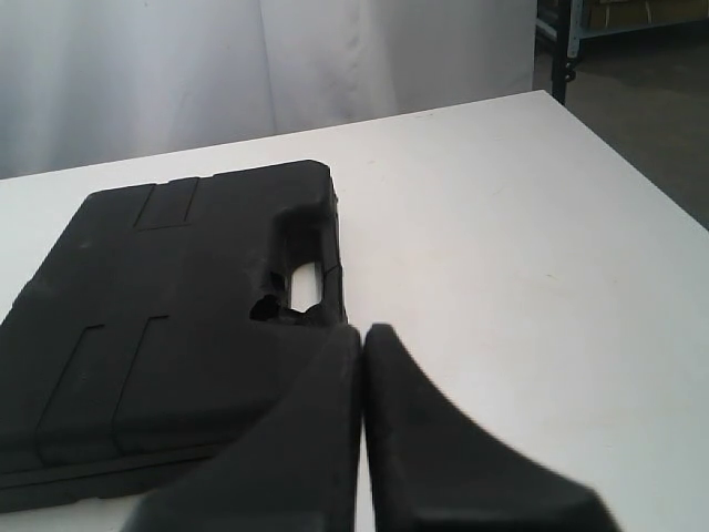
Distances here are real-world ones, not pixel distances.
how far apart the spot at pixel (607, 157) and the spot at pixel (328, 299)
32.4 cm.
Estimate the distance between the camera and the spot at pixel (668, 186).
160.1 cm.
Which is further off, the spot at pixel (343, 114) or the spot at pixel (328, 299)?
The spot at pixel (343, 114).
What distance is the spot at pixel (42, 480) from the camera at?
27.9 cm.
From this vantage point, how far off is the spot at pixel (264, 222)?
39.6 cm.
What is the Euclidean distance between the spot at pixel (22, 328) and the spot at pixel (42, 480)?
9.7 cm.
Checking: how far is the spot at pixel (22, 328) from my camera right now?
33.3 cm.
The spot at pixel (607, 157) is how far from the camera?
52.1 cm.
